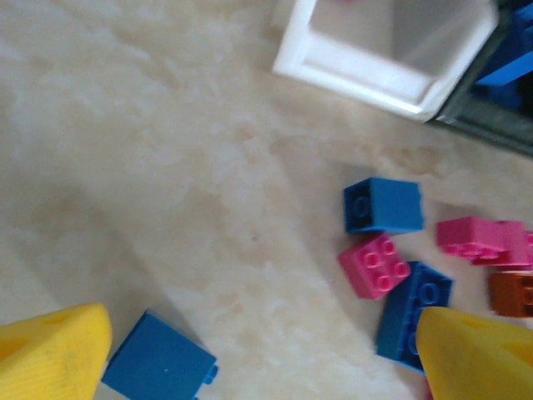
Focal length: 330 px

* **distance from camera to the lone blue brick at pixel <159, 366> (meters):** 0.141
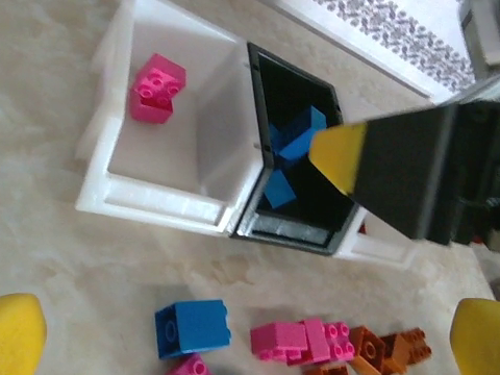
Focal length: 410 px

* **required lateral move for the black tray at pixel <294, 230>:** right
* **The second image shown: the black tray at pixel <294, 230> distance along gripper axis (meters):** 0.232
